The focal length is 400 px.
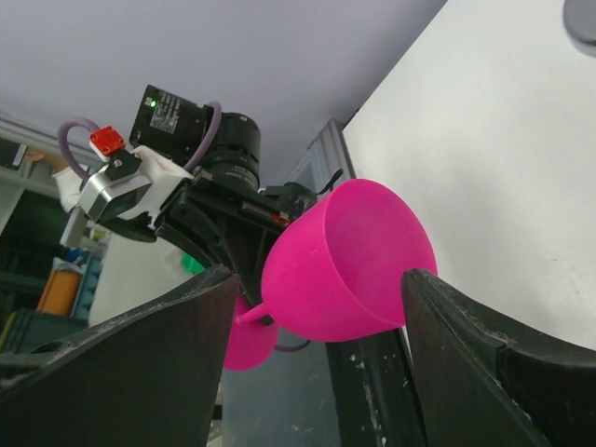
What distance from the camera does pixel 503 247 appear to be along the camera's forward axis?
39.9 centimetres

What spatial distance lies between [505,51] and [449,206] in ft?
0.672

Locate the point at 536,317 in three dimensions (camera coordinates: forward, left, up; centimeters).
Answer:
(34.9, -21.7, -8.5)

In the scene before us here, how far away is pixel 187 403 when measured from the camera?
0.330 feet

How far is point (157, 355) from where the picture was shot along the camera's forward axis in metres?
0.083

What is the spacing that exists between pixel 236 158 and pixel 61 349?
0.318 metres

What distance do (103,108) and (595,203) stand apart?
78.2 cm

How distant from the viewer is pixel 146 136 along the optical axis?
0.368 m

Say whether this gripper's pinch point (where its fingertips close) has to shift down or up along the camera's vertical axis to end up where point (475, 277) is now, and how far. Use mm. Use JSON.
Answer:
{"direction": "down", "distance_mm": 41}

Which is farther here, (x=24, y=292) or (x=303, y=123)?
(x=24, y=292)

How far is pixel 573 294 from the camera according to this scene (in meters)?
0.327

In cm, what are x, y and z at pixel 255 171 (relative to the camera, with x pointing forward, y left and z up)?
(38.9, 4.0, 5.0)

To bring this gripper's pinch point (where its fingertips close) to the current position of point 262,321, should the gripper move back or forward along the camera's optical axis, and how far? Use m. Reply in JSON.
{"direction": "forward", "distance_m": 0.173}

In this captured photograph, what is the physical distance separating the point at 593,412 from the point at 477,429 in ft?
0.112

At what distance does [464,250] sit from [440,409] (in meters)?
0.373

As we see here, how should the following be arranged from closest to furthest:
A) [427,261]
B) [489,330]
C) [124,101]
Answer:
[489,330] → [427,261] → [124,101]

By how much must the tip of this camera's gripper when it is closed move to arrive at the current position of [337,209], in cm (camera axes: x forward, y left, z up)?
(7.8, -1.5, 2.6)

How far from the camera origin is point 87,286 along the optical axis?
255.7 cm

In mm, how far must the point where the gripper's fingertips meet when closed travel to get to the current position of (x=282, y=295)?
79

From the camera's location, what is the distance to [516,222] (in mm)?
395

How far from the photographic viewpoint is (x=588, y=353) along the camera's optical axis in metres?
0.067

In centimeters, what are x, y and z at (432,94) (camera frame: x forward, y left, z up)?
(57.4, -19.8, 18.9)

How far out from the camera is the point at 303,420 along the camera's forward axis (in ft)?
1.970

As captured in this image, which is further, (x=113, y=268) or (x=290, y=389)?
(x=113, y=268)

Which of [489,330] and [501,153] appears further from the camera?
[501,153]

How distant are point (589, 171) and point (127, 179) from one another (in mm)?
396

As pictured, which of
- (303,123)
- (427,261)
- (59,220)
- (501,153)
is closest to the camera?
(427,261)
